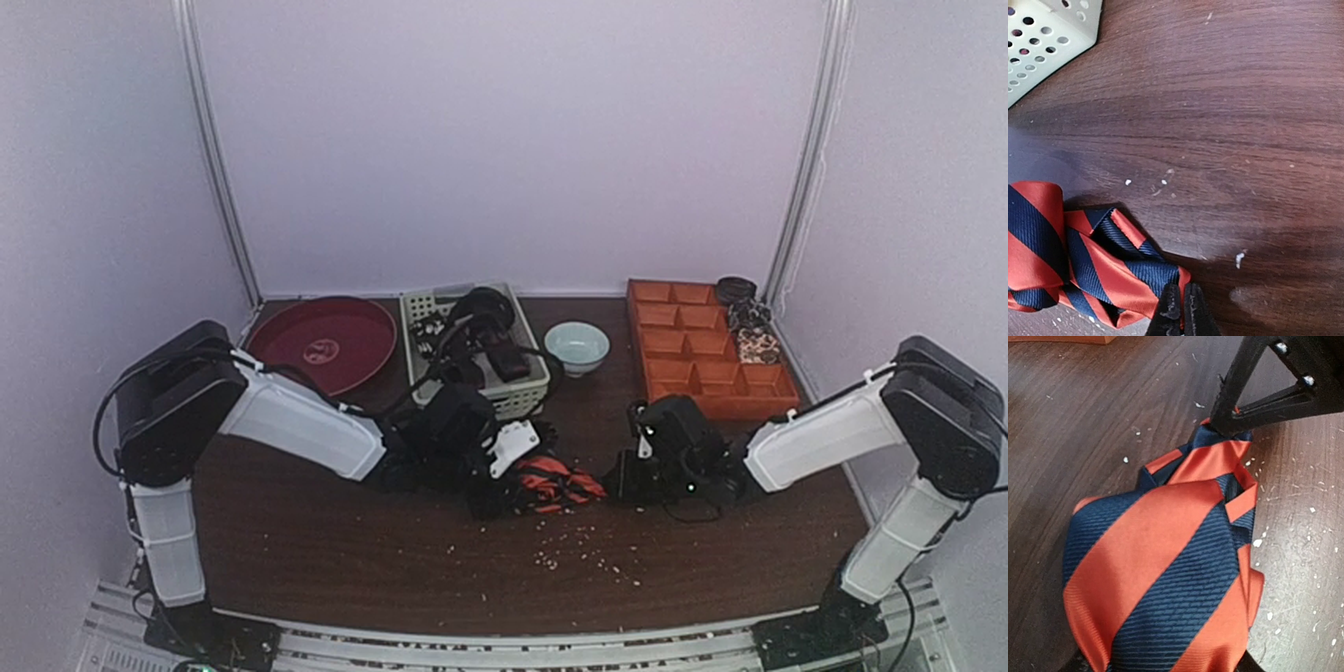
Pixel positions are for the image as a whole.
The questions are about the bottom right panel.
what correction lines the end effector up with the roll seen at <1167, 559>? horizontal and vertical
Give it in millimetres. Answer: right: 1 mm, then up: 46 mm
Give the depth of the roll seen at <1167, 559> relative to the camera. Give it in millimetres. Answer: 67 mm
